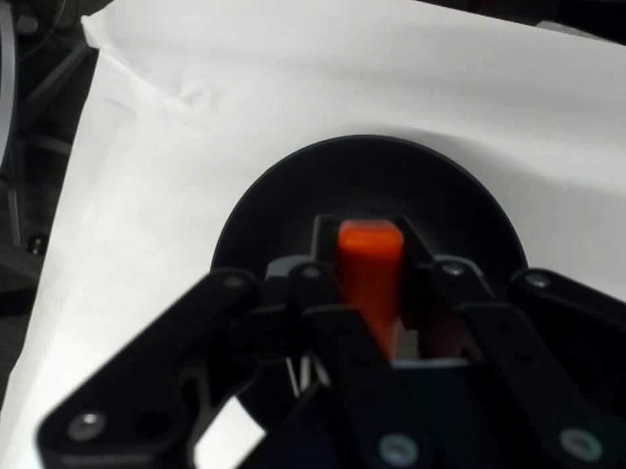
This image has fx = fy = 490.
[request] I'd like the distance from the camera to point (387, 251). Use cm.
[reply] Roughly 14.7 centimeters.
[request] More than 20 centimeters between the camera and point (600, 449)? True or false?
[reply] False
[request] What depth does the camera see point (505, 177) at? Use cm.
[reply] It's about 34.5 centimeters away.
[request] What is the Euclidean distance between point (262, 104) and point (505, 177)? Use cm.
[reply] Looks like 20.9 centimeters.
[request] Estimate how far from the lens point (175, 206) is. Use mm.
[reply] Looks like 441 millimeters.
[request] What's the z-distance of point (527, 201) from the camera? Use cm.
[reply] 33.8 centimeters.
